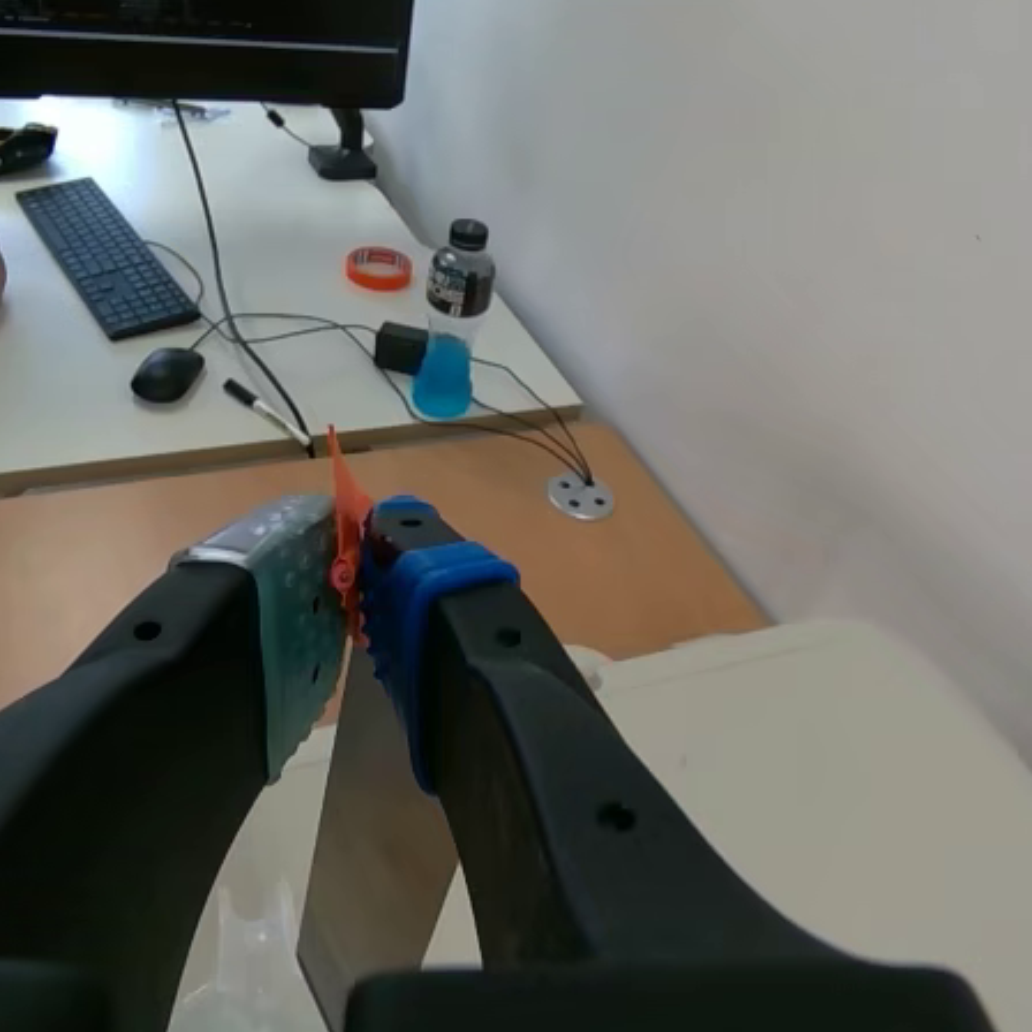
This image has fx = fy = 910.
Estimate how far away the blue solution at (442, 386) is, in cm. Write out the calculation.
Real size ≈ 9.4 cm
Edges: (442, 335), (442, 418)
Size in pixels = 418 - 335 = 83 px
Distance from the camera = focal length · real size / size in pixels = 910 · 9.4 / 83 = 103.1 cm
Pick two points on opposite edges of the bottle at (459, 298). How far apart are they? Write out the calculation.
Real size ≈ 22.5 cm
Edges: (442, 417), (471, 219)
Size in pixels = √((471 - 442)² + (417 - 219)²) = 200 px
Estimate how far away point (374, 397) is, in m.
1.030
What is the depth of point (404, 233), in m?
1.341
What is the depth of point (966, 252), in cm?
63.7
